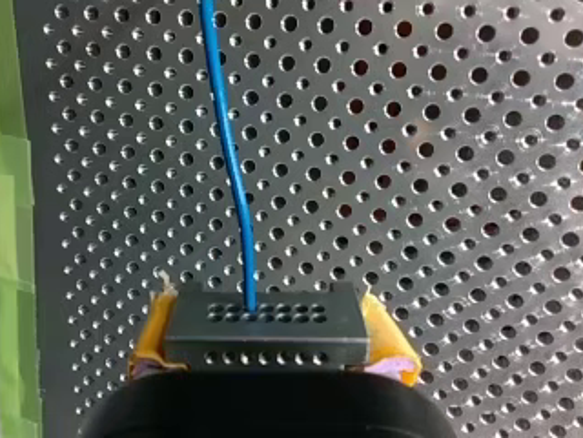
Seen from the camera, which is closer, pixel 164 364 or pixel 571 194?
pixel 164 364

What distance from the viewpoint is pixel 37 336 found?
16.07 inches

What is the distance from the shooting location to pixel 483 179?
30.5 cm

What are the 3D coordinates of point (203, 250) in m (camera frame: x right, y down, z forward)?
(-0.058, 0.021, 0.354)

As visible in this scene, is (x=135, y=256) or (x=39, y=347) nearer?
(x=135, y=256)

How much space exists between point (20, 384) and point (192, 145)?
25.5cm

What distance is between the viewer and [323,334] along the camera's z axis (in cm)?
10.8

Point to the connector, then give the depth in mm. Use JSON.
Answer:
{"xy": [266, 323], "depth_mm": 110}

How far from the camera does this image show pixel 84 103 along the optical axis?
0.343 meters

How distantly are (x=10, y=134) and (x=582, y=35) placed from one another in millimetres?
339

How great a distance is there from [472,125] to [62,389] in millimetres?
352

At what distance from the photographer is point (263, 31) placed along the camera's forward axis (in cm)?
30.5

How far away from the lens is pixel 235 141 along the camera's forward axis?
0.327m

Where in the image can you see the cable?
(230,137)

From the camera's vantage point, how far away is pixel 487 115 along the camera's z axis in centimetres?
29.4

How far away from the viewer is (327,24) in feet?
0.982

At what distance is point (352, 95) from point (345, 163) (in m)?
0.038

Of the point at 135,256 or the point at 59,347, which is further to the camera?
the point at 59,347

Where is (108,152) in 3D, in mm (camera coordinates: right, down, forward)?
(-117, -43, 347)
